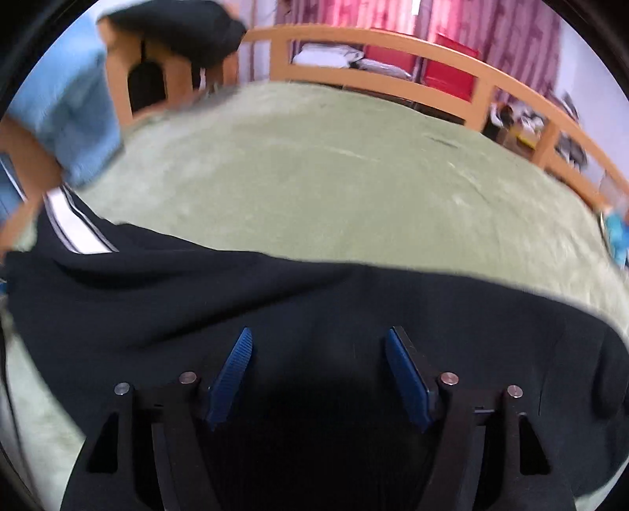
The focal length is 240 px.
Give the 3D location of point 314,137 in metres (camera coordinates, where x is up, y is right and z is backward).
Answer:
(0.242, -0.006, -0.405)

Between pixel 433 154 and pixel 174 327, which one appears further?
pixel 433 154

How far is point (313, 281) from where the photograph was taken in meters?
0.186

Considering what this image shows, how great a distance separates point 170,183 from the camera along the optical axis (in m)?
0.301

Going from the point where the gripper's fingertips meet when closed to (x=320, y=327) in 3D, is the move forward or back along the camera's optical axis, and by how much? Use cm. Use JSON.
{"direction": "forward", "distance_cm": 3.6}

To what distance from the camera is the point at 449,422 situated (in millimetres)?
55

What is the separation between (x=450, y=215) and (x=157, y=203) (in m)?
0.397

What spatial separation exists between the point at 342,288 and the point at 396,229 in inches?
4.60

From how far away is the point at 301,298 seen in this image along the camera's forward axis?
182 millimetres

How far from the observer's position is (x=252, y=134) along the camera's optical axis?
0.409 meters

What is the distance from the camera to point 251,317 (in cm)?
17.0

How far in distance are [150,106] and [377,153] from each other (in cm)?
68.4

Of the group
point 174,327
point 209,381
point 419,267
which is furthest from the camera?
point 419,267

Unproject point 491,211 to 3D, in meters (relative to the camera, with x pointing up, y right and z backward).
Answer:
(0.092, 0.281, -0.312)

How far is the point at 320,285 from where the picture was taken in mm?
187

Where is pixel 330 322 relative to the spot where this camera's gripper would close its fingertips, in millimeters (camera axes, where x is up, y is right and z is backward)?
(-1, 7, -39)

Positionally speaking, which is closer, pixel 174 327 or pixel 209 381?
pixel 209 381

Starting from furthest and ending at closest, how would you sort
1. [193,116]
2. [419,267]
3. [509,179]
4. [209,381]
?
[193,116]
[509,179]
[419,267]
[209,381]

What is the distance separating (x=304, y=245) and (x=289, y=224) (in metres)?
0.033

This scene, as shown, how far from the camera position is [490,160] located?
43.7 cm

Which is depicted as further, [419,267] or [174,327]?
[419,267]

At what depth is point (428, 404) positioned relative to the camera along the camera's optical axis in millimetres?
67

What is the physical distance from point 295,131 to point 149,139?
37.3 cm

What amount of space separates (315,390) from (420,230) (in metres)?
0.212

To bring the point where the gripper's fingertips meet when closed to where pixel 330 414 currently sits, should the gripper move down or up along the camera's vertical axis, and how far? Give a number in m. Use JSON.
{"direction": "down", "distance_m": 0.051}

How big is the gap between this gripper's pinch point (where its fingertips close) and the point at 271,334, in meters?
0.047

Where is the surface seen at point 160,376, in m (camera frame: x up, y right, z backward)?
(-0.074, -0.107, -0.129)
